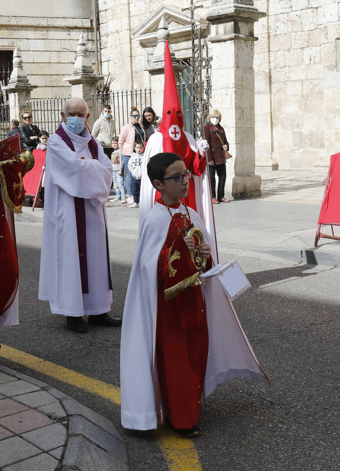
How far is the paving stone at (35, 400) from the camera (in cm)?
319.1
